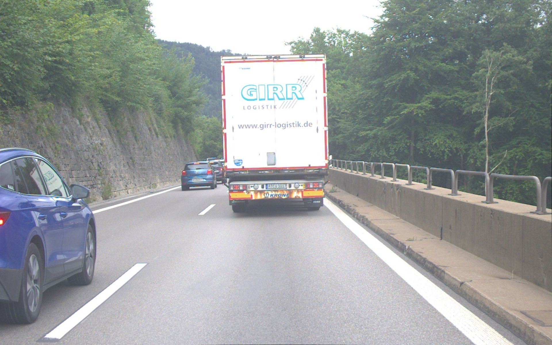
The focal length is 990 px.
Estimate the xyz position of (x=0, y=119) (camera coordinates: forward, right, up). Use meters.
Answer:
(26.39, -7.34, 1.32)

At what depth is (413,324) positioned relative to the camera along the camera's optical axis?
8.87 m

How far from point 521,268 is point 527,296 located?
1635 mm

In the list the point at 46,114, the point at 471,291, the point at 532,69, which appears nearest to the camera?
the point at 471,291

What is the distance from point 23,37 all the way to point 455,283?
1972cm

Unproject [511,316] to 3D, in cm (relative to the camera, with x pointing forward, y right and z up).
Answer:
(876, 211, -130)

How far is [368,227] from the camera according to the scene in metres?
20.1

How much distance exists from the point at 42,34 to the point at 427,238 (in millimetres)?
15249

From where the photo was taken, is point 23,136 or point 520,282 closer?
point 520,282

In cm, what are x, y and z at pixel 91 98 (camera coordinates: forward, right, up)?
(4098, -760, 292)

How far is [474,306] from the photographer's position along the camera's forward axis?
9.90 m

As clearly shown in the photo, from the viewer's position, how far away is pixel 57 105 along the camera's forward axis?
30.5m

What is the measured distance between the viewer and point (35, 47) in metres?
27.2

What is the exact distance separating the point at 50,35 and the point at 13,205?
21.4 m

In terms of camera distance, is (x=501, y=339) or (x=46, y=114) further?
(x=46, y=114)

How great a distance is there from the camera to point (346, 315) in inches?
373

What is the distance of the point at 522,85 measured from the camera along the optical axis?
3121 inches

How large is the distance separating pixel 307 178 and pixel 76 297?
47.5ft

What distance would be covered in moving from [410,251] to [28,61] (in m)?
15.8

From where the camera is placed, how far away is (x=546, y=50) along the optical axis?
79.5 meters

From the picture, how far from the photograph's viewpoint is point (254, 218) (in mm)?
23622

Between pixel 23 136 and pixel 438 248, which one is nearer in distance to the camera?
pixel 438 248

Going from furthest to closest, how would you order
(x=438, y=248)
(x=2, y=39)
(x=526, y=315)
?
1. (x=2, y=39)
2. (x=438, y=248)
3. (x=526, y=315)
